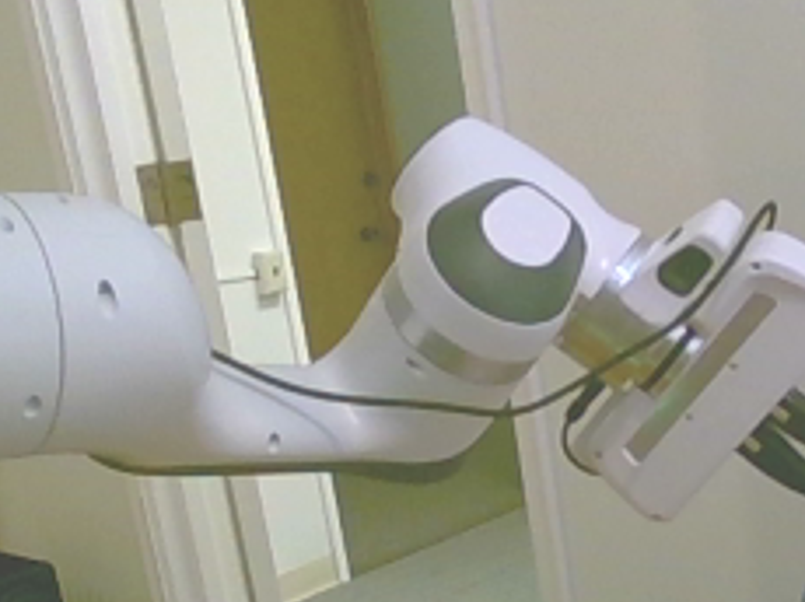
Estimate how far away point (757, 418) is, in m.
0.843
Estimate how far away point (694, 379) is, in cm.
82.8
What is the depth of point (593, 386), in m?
0.859
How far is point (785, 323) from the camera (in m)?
0.793
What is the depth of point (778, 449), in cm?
84.1
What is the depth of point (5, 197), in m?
0.560
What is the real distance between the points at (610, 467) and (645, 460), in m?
0.024
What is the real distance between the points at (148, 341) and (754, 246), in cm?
35.0
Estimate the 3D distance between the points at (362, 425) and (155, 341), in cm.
20.4
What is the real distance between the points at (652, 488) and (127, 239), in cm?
39.0
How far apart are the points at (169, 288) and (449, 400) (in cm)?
20.3
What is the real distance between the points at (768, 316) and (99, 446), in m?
0.379
